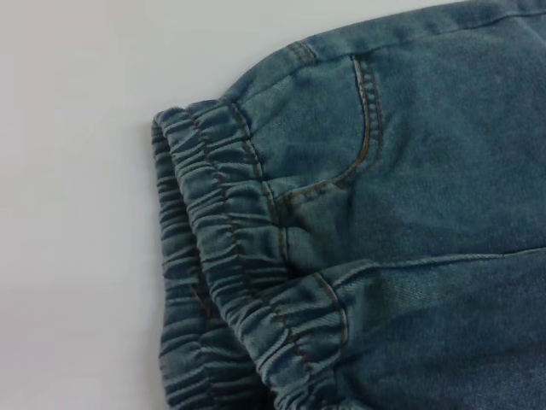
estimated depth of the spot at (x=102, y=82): 28.5 centimeters
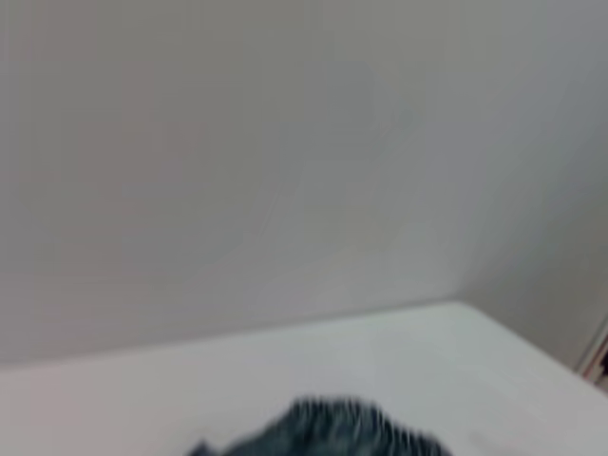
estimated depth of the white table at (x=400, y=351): 59.5 centimeters
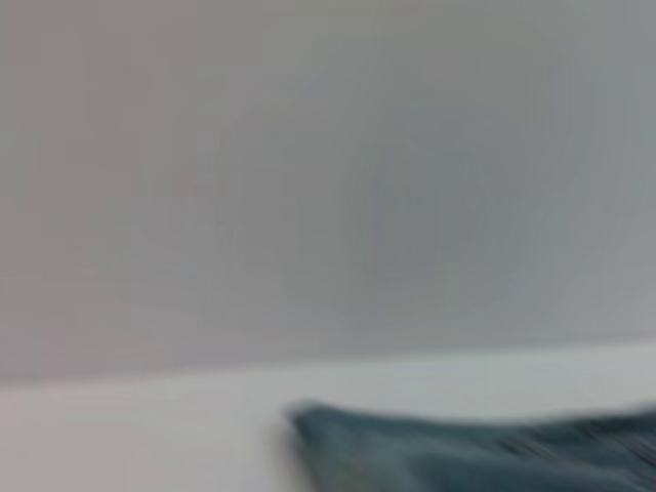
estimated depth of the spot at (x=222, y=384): 39.4 centimeters
